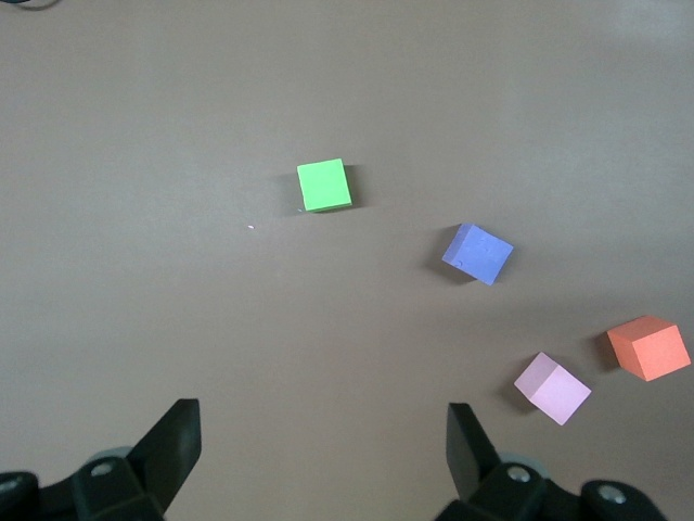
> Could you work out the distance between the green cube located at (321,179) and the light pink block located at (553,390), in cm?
42.1 cm
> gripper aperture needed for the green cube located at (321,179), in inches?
2.3 in
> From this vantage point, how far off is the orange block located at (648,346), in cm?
55.7 cm
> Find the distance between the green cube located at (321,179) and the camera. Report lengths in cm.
54.6 cm
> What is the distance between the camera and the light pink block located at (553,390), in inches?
22.3 in
